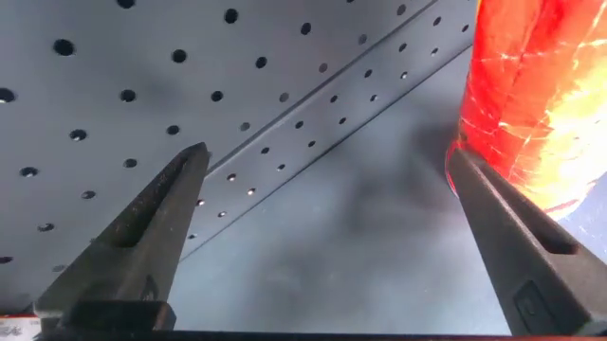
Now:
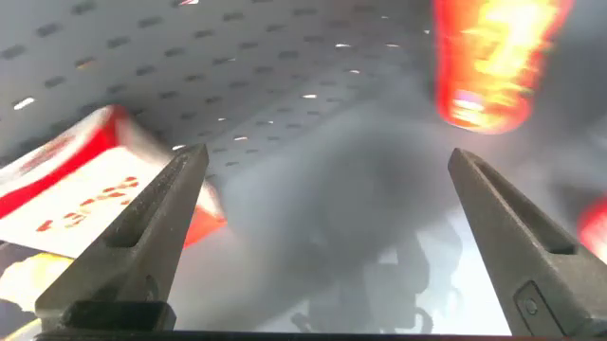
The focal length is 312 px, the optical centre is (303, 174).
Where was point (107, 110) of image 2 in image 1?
out of view
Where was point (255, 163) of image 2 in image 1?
[187, 262]
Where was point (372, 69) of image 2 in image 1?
[352, 106]
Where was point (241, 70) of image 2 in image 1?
[104, 161]
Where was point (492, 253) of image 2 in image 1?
on the gripper
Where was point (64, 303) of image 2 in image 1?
on the gripper
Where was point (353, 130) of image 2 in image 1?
[330, 205]
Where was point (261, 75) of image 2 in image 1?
[150, 158]
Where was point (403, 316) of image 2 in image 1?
out of view
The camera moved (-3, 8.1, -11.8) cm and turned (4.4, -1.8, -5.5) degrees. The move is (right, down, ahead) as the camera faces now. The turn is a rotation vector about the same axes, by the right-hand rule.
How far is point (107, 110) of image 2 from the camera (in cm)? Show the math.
In image 1: out of view, so can't triangulate
Estimated depth ≈ 21.7 cm
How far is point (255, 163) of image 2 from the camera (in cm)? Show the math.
In image 1: (187, 262)
Lens distortion: small
Without the rotation = (187, 262) rotated by (-4.4, 1.8, 5.5) degrees = (186, 276)
Parallax in y = 276 − 163 = 113 px
Pixels from centre = 276 − 174 = 102 px
Depth = (focal length × move down − pixels from centre × move ahead) ÷ parallax = (312 × 8.1 − 102 × (-11.8)) ÷ 113 = (2527.2 − (-1203.6)) ÷ 113 = 3730.8 ÷ 113 = 33.0 cm
